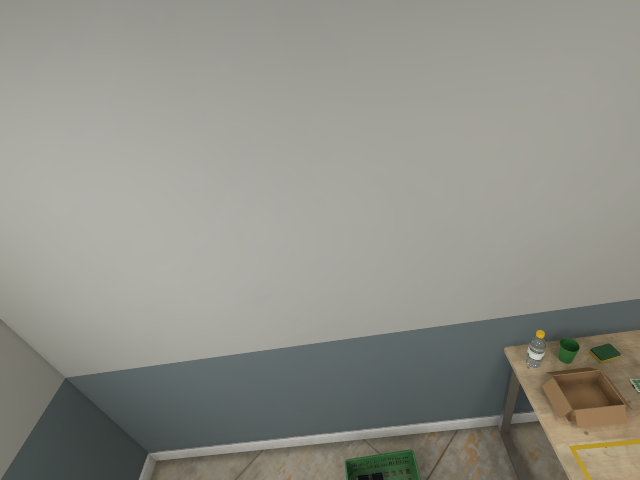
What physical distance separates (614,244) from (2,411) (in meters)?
2.628

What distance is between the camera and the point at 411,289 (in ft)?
4.901

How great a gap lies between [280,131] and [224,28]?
0.304m

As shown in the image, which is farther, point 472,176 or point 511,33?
point 472,176

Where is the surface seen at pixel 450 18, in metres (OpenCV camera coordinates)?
(0.341, -0.578, 0.917)

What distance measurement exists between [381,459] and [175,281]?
1670 millimetres

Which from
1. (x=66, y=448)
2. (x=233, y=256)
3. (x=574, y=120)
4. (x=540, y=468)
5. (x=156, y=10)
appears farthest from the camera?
(x=540, y=468)

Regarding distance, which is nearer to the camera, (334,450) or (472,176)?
(472,176)

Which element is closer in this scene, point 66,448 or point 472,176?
point 472,176

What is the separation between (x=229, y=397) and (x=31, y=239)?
1248 mm

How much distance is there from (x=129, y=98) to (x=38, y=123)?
30.8 cm

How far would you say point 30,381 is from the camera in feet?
5.475

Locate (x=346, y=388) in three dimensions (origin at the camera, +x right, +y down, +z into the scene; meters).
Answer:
(0.146, 0.819, 1.937)

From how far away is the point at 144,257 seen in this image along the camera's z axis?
4.528 ft

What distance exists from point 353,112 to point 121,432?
234.3 centimetres

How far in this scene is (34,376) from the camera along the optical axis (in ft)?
5.551

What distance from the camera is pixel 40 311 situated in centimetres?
155.6

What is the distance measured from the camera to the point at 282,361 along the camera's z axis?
70.34 inches

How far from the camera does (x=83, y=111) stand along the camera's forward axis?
3.441 ft

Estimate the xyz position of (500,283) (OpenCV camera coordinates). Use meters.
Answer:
(0.759, 0.183, 1.477)

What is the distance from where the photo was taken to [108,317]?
1583 millimetres

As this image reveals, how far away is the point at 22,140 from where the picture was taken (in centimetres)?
110.0

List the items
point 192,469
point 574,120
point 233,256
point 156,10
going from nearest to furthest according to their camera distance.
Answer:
point 156,10
point 574,120
point 233,256
point 192,469
